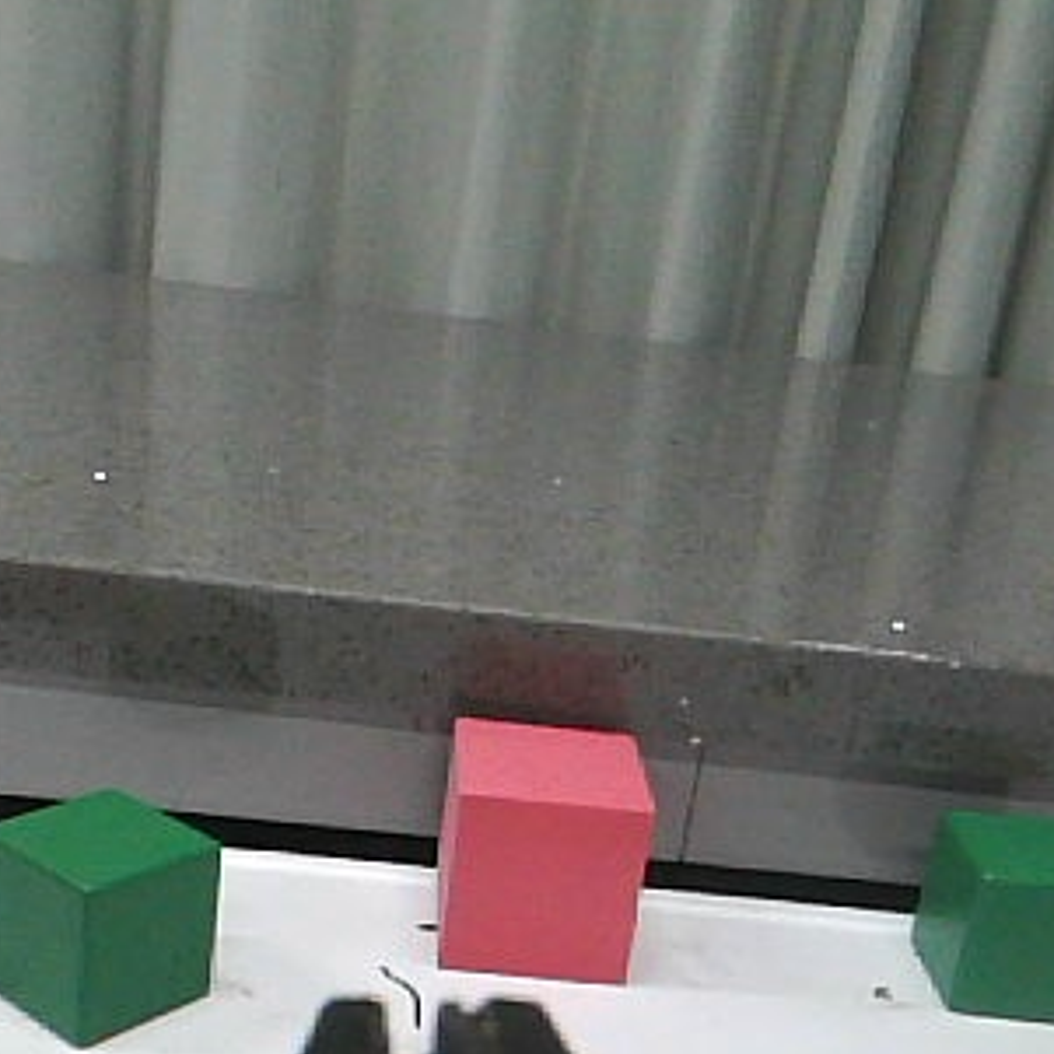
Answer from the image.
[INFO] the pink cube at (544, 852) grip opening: 6.3cm
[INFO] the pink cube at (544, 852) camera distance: 51.3cm
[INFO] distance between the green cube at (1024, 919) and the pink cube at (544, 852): 15.0cm
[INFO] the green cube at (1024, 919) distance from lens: 52.8cm
